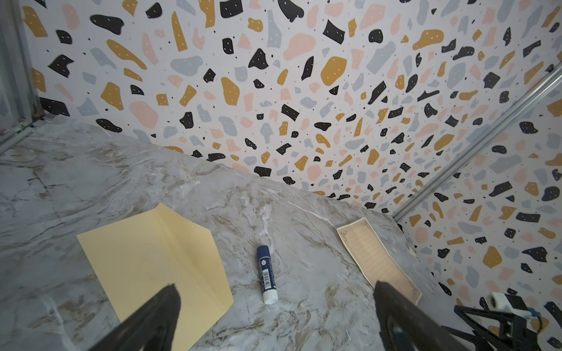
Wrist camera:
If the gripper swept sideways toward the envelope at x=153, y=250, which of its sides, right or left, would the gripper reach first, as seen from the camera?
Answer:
right
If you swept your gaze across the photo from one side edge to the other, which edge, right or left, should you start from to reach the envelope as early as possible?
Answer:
left
